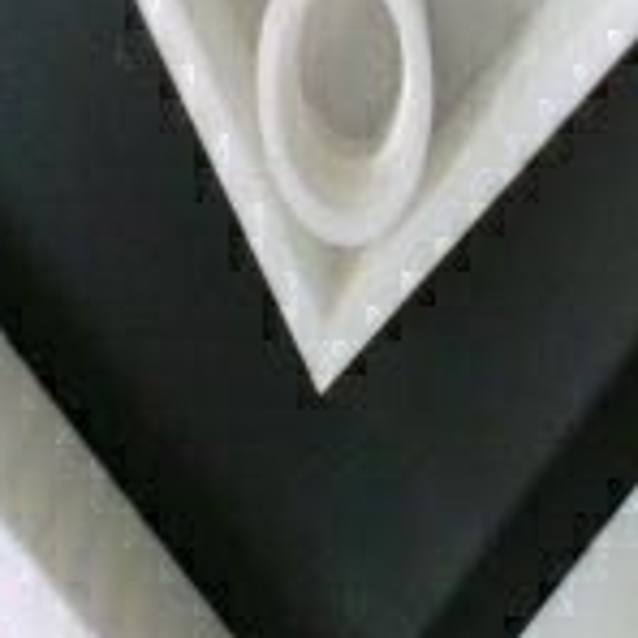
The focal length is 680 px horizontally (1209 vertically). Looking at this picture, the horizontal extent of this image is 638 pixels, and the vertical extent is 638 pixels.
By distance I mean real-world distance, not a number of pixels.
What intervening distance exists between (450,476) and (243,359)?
55 millimetres

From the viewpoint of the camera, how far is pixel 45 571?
16.3 centimetres

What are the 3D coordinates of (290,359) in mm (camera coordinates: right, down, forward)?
(-7, 6, 170)

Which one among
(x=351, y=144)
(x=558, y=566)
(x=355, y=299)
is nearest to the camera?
(x=355, y=299)

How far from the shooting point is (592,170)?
0.491 feet

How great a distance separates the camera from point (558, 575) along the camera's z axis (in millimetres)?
174

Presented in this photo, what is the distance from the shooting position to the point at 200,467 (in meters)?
0.179

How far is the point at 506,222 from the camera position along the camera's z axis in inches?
6.09

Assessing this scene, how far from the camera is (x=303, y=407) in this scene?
172 millimetres

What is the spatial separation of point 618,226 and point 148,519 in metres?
0.126

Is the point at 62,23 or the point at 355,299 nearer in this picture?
the point at 355,299

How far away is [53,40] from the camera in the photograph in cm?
15.8

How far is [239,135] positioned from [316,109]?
0.110ft

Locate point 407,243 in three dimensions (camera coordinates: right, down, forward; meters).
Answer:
(0.016, -0.008, 0.126)

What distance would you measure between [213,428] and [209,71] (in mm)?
67

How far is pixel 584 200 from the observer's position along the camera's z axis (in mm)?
151

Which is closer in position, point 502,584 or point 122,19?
point 122,19

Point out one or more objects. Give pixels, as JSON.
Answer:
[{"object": "round ring socket", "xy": [347, 75]}]
